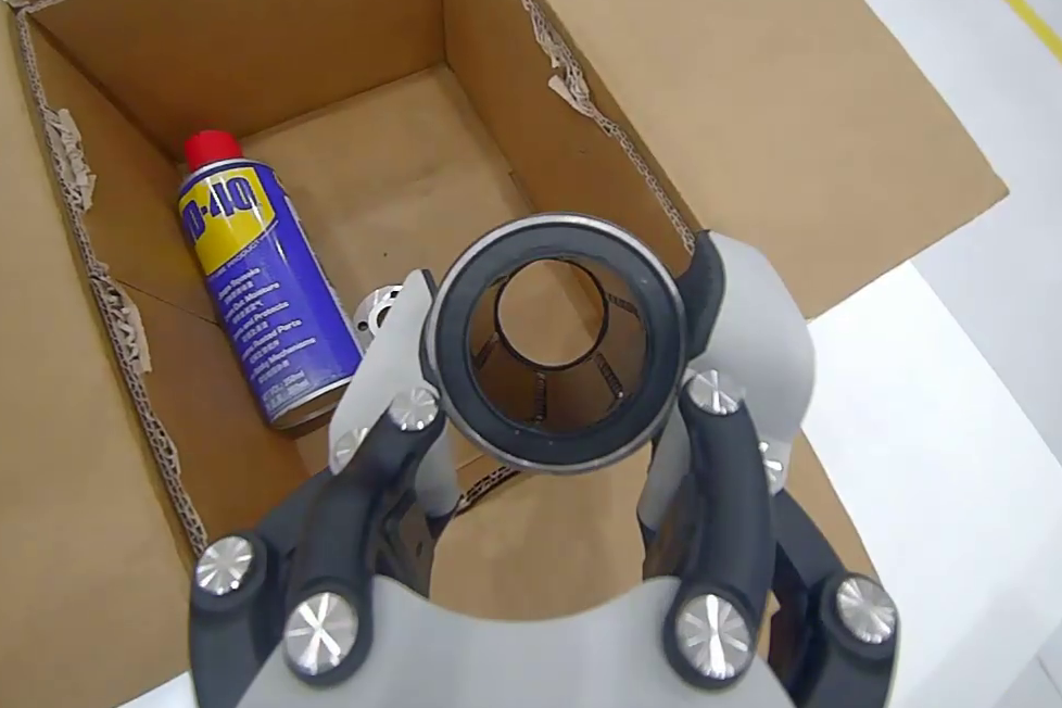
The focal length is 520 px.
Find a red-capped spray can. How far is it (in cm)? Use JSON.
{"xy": [265, 291], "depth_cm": 29.1}
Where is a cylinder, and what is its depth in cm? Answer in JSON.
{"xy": [559, 234], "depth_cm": 10.2}
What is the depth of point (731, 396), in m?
0.081
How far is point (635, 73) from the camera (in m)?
0.249
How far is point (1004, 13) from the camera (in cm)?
155.2
